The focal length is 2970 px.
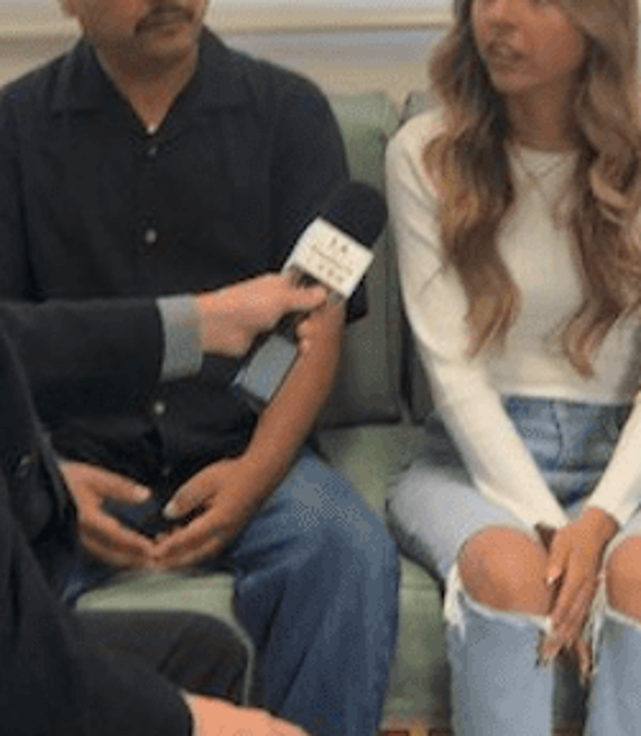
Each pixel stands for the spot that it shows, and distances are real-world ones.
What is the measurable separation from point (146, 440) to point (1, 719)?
126 cm

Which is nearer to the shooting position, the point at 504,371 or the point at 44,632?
the point at 44,632

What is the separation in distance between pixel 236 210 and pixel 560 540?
1.90 ft

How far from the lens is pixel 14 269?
3.57 meters

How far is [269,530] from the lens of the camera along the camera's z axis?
337cm

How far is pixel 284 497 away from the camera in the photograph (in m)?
3.41

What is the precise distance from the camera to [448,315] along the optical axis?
11.4 ft

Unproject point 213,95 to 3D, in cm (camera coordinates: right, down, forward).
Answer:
(-13, -33, 356)

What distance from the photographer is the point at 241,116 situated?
3.57 meters

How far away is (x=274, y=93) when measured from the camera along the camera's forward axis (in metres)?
3.59

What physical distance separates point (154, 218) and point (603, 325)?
547 millimetres

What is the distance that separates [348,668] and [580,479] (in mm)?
406

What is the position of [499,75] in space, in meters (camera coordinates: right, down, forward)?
(0.21, -0.34, 3.44)

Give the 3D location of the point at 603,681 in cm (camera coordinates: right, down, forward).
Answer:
(31, 34, 323)

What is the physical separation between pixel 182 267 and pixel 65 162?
19 cm

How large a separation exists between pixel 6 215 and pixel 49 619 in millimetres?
1334

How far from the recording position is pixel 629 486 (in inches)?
133

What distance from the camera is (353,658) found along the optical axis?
10.7 feet

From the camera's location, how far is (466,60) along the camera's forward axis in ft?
11.5

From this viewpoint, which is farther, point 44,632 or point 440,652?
point 440,652
